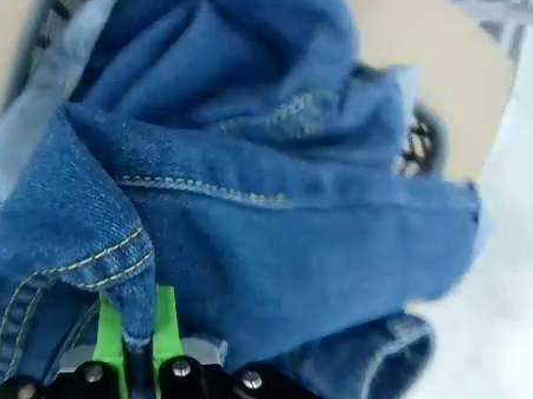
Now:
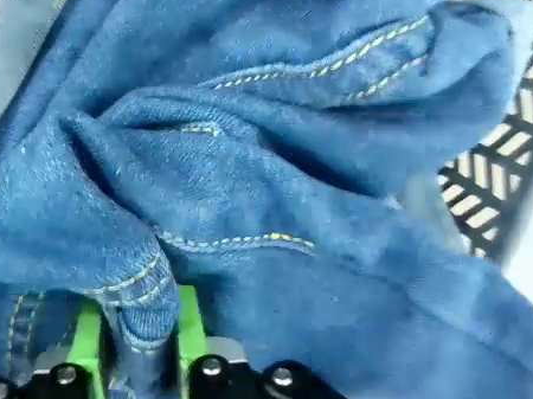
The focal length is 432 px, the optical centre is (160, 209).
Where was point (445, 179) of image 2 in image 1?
hidden
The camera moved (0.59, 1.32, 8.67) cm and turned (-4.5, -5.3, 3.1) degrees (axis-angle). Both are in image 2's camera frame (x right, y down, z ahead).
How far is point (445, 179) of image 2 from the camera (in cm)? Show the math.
Same point in image 1: hidden, so can't triangulate
Estimated depth ≈ 17.6 cm
